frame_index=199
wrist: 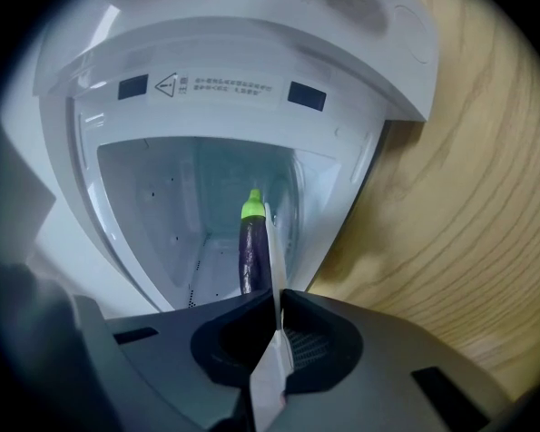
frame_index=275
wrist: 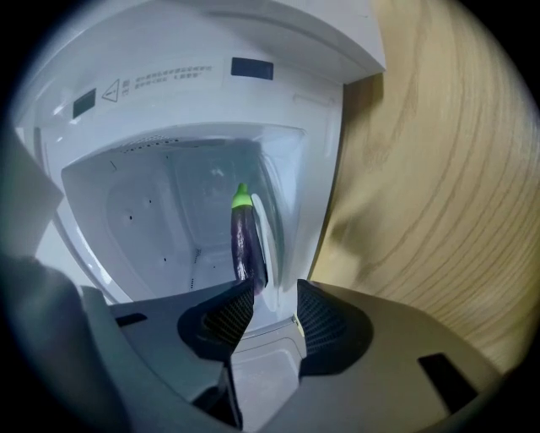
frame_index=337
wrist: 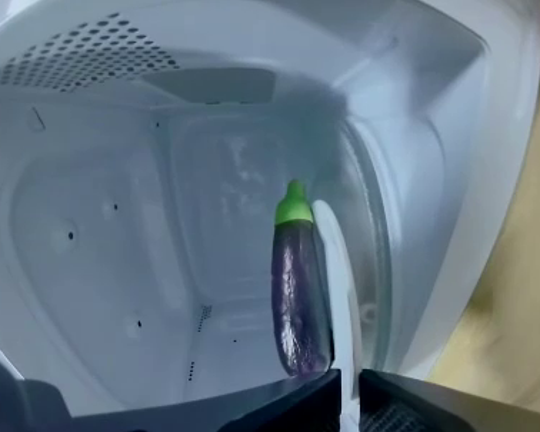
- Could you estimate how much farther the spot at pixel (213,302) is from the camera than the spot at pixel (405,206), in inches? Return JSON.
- {"value_in": 10.6}
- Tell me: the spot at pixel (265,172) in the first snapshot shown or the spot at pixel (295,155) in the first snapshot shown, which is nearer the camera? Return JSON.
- {"value": "spot at pixel (295,155) in the first snapshot shown"}
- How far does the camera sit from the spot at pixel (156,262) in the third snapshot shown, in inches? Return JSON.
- {"value_in": 10.6}
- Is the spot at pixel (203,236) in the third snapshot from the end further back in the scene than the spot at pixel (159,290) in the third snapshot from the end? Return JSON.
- {"value": true}
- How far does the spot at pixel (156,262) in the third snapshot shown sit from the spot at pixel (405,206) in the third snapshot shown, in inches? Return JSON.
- {"value_in": 11.1}
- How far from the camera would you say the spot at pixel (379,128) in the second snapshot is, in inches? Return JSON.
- {"value_in": 2.5}
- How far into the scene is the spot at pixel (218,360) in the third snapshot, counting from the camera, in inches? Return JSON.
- {"value_in": 10.3}
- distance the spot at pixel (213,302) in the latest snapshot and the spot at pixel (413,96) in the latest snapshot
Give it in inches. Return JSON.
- {"value_in": 14.3}
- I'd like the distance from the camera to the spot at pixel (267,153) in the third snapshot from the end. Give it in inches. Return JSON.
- {"value_in": 10.9}
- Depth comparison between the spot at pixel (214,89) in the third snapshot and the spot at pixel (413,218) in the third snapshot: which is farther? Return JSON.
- {"value": "spot at pixel (214,89) in the third snapshot"}
